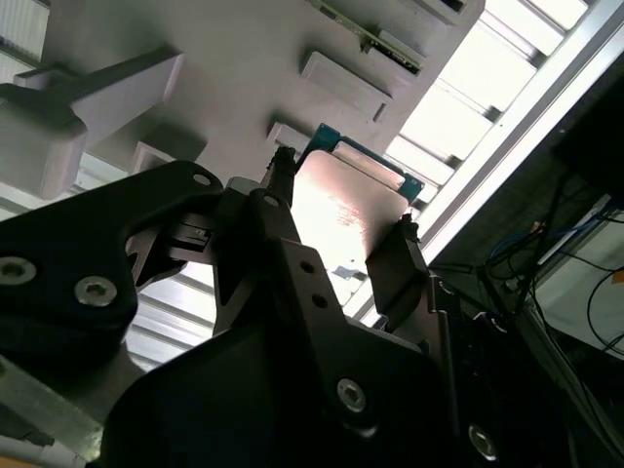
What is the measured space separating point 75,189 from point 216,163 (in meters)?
0.118

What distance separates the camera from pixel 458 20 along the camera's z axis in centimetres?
20.1

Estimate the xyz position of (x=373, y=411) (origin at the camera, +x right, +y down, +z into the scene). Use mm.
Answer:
(10, 29, 62)

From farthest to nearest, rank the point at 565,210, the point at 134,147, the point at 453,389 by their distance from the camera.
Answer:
the point at 565,210
the point at 134,147
the point at 453,389

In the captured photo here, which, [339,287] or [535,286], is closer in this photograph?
[339,287]

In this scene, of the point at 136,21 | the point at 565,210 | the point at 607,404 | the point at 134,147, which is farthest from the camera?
the point at 607,404

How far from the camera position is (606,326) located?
1.325 meters

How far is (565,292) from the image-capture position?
1.244 metres

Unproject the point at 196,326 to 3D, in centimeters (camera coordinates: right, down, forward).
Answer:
(-10.8, 8.9, 36.6)

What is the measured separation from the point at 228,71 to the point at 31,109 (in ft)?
0.459

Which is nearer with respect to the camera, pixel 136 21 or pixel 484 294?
pixel 136 21

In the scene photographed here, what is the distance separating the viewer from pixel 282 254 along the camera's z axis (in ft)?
0.280

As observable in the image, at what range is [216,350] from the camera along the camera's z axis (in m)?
0.068

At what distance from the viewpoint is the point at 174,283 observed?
338mm

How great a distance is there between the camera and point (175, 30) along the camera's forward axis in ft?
0.745

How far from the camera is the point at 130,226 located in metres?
0.080

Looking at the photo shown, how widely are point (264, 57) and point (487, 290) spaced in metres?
1.141

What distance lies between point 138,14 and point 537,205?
51.25 inches

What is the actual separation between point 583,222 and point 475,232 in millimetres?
343

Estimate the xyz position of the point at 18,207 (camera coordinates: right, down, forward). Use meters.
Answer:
(-0.229, -0.020, 0.300)

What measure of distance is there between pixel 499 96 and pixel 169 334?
13.55 inches

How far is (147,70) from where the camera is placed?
0.193 metres

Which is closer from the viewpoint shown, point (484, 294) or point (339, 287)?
point (339, 287)
